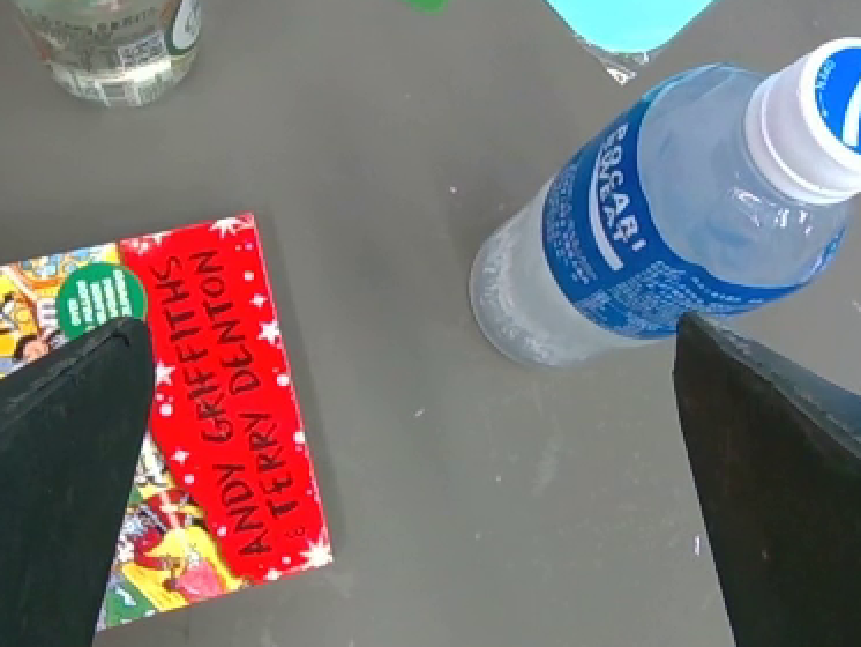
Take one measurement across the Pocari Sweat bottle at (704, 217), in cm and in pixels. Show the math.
Physical size ~ 6.1 cm
Endpoints: (661, 84), (736, 315)
Size in pixels = sqrt((736 - 661)**2 + (315 - 84)**2) = 243 px
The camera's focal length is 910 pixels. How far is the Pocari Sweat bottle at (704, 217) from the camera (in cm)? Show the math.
Depth = focal length * physical size / size in pixels = 910 * 6.1 / 243 = 22.8 cm
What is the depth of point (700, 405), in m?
0.134
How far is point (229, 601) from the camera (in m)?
0.327
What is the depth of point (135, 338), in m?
0.143
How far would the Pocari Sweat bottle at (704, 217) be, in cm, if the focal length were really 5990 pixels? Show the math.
Depth = focal length * physical size / size in pixels = 5990 * 6.1 / 243 = 150.4 cm
